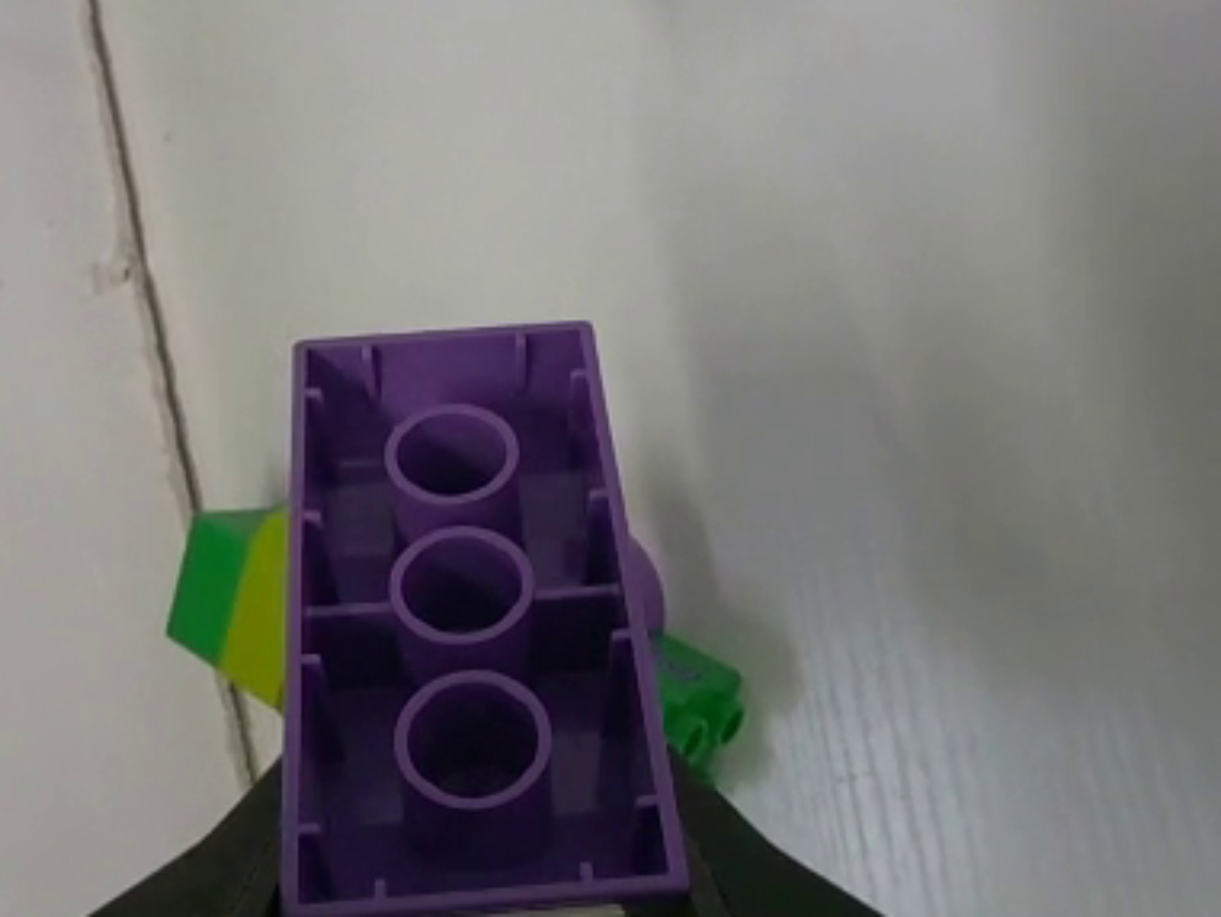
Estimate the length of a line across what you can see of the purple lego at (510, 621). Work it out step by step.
Physical span ≈ 3.2 cm
Opposite edges: (291, 638), (642, 611)
Apparent span = √((642 - 291)² + (638 - 611)²) = 352 px
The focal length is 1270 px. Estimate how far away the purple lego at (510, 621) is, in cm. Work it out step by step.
Depth = focal length · physical span / apparent span = 1270 · 3.2 / 352 = 11.5 cm
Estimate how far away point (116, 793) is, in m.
0.353
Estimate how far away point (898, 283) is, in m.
0.221
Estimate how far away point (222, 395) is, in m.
0.323
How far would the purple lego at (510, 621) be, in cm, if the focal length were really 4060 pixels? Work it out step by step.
Depth = focal length · physical span / apparent span = 4060 · 3.2 / 352 = 36.9 cm
